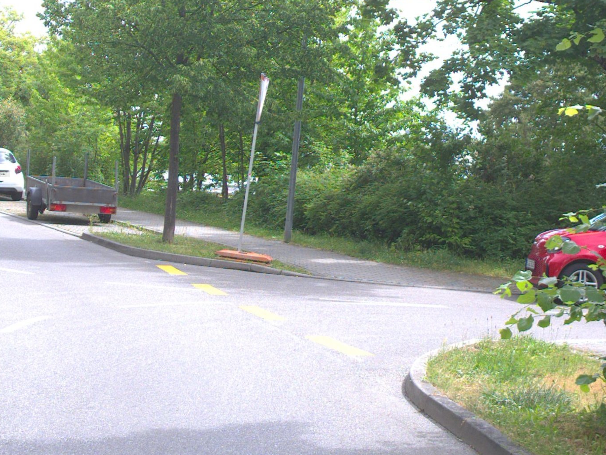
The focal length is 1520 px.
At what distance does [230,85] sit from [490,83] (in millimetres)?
4654

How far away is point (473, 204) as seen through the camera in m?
26.3

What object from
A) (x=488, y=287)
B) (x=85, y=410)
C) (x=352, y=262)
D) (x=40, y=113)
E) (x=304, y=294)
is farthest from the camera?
(x=40, y=113)

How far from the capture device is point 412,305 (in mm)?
19081

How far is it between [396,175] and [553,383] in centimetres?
1853

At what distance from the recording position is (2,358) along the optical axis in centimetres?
1231

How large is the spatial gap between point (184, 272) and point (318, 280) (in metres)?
1.97

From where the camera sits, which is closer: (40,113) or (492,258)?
(492,258)

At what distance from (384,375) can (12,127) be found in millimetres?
44177

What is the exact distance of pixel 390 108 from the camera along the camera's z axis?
3535 centimetres

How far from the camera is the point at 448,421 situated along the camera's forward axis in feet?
30.9

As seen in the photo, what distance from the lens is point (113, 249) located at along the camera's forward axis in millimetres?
26312

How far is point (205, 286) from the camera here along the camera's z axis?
787 inches

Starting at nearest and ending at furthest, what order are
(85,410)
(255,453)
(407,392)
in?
(255,453), (85,410), (407,392)

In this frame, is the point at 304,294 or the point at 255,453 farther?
the point at 304,294

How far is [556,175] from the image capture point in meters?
29.0

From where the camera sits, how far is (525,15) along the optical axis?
29327 millimetres

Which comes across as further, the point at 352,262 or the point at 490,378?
the point at 352,262

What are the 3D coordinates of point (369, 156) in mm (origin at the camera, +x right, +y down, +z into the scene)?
(1562, -1652, 35560)

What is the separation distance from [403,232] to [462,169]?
155 centimetres

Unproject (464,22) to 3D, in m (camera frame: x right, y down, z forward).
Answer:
(3.15, -3.96, 29.59)

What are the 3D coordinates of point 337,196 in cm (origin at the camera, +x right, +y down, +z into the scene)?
(69, -64, 3093)

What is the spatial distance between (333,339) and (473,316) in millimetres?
3900
